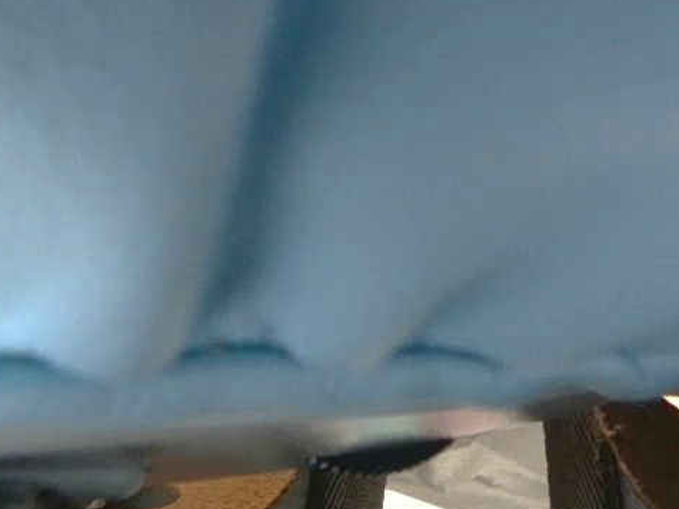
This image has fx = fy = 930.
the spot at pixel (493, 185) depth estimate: 7.1 centimeters
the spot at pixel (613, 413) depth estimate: 9.5 centimeters
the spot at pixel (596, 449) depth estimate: 8.9 centimeters
